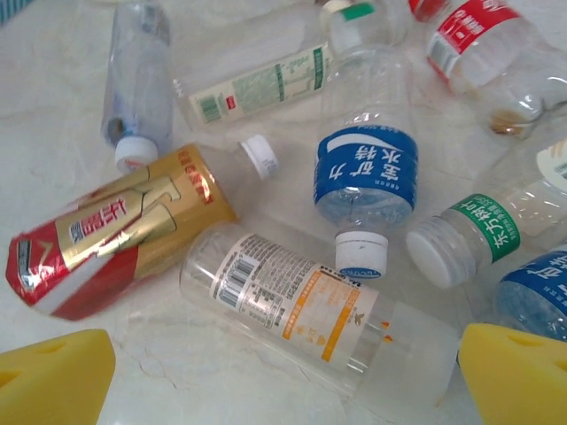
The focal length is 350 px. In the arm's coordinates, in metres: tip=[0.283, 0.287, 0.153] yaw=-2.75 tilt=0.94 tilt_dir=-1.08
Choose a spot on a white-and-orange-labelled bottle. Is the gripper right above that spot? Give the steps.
White-and-orange-labelled bottle: at (301, 311)
Spot straight below the gripper: (311, 368)
Gap right in the image ≈ -0.003 m
Gap up in the image ≈ 0.026 m
Image right, in the arm's axes = (cos(yaw), sin(yaw)) = (cos(-2.75), sin(-2.75)) = (-0.924, -0.382)
Image up, in the arm's axes = (-sin(yaw), cos(yaw)) = (0.382, -0.924)
Move = gap right × image right + gap up × image up = -0.003 × (-0.924, -0.382) + 0.026 × (0.382, -0.924) = (0.013, -0.023) m
Target = tip + move = (0.283, 0.287) + (0.013, -0.023) = (0.296, 0.264) m
Length of the move = √(0.013² + (-0.023)²) = 0.026 m
Lined up (within 0.02 m)? 0.026 ≥ 0.02, so no
